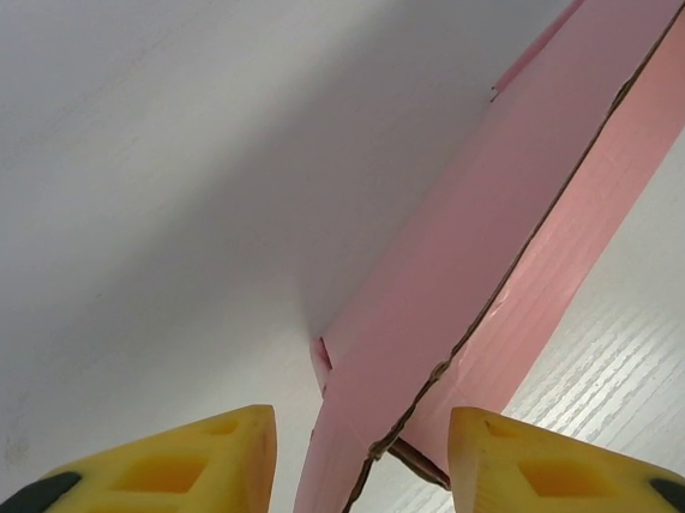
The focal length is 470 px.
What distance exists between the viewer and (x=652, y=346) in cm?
21.4

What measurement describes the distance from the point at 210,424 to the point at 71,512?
0.087 ft

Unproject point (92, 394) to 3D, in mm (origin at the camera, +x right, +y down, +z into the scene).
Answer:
(-111, 62, 211)

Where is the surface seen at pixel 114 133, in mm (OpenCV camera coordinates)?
(-109, -59, 225)

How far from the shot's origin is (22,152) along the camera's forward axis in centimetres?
22.4

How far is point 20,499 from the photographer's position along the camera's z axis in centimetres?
6.0

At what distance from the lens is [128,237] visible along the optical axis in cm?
21.9

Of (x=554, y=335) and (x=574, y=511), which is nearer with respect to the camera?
(x=574, y=511)

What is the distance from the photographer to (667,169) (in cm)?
22.4

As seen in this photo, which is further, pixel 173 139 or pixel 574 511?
pixel 173 139

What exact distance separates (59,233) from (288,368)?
123mm

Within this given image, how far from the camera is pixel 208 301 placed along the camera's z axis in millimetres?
216

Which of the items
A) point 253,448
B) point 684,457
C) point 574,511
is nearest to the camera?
point 574,511

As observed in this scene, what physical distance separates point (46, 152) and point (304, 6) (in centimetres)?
14.3

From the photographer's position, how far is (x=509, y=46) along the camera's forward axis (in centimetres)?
23.3

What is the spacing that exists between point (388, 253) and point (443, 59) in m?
0.102

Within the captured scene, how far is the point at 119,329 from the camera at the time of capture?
21.4 centimetres

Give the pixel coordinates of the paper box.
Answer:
(514, 206)
